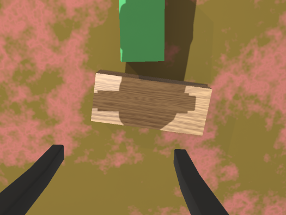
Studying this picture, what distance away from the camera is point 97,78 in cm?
28.0

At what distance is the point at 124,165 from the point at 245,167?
0.16 m

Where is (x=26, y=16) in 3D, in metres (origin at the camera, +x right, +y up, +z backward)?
(-0.134, 0.104, -0.290)

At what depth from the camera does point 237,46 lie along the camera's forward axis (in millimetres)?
307

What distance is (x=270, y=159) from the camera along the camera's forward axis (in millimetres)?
347

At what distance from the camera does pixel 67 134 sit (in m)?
0.33

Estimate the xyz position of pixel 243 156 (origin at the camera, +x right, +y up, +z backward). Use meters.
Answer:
(0.131, -0.065, -0.344)

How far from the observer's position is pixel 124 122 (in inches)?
11.56

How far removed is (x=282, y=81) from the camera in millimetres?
320

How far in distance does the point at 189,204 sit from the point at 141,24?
0.19 meters

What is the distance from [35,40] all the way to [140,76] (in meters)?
0.13

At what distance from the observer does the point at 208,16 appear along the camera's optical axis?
29.7 cm

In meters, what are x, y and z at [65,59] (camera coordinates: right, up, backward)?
(-0.093, 0.058, -0.304)

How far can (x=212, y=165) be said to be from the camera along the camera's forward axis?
34.6 cm

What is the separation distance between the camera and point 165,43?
0.995 ft

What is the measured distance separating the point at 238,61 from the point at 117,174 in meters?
0.21

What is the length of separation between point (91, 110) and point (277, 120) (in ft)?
0.77
